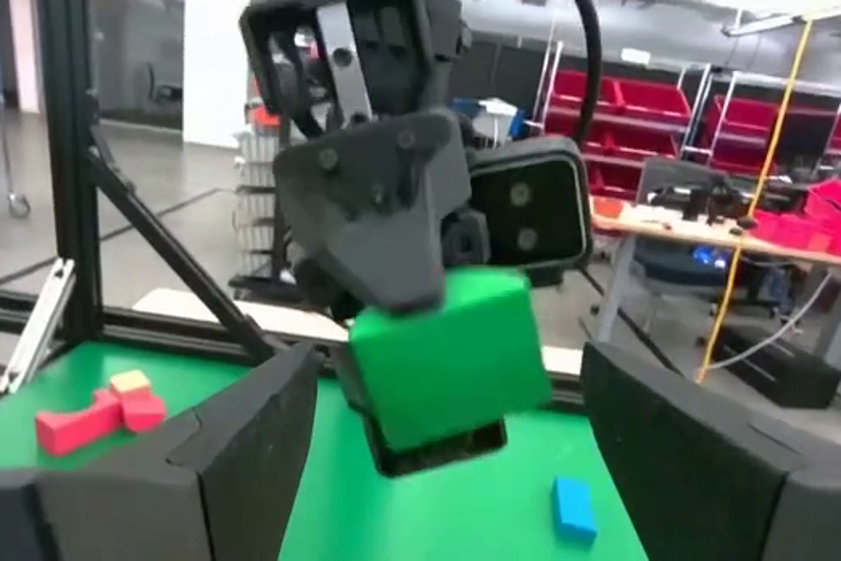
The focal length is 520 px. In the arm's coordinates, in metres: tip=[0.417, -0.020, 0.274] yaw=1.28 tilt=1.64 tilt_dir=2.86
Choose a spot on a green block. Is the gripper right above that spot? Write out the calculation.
Green block: at (450, 360)
Going straight down, the gripper lands at: (447, 362)
Offset right in the picture ≈ 0.000 m
Offset up in the picture ≈ -0.002 m
Picture right, in the arm's axes = (cos(yaw), sin(yaw)) = (cos(1.28), sin(1.28)) = (0.287, 0.958)
Picture up, in the arm's axes = (-sin(yaw), cos(yaw)) = (-0.958, 0.287)
Move = offset right × picture right + offset up × picture up = 0.000 × (0.287, 0.958) + (-0.002) × (-0.958, 0.287) = (0.002, -0.001) m
Target = tip + move = (0.417, -0.020) + (0.002, -0.001) = (0.419, -0.021) m
Distance to move = √(0.002² + (-0.001)²) = 0.002 m
Lined up (within 0.02 m)? 0.002 < 0.02, so yes
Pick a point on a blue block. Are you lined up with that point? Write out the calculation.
Blue block: at (572, 495)
Going straight down, the gripper lands at: (447, 362)
Offset right in the picture ≈ 0.181 m
Offset up in the picture ≈ 0.286 m (measured parallel to the ground, though from here the point appears below the landing spot)
Picture right, in the arm's axes = (cos(yaw), sin(yaw)) = (cos(1.28), sin(1.28)) = (0.287, 0.958)
Picture up, in the arm's axes = (-sin(yaw), cos(yaw)) = (-0.958, 0.287)
Move = offset right × picture right + offset up × picture up = 0.181 × (0.287, 0.958) + 0.286 × (-0.958, 0.287) = (-0.222, 0.255) m
Target = tip + move = (0.417, -0.020) + (-0.222, 0.255) = (0.195, 0.235) m
Distance to move = √((-0.222)² + 0.255²) = 0.338 m
Lined up (within 0.02 m)? 0.338 ≥ 0.02, so no
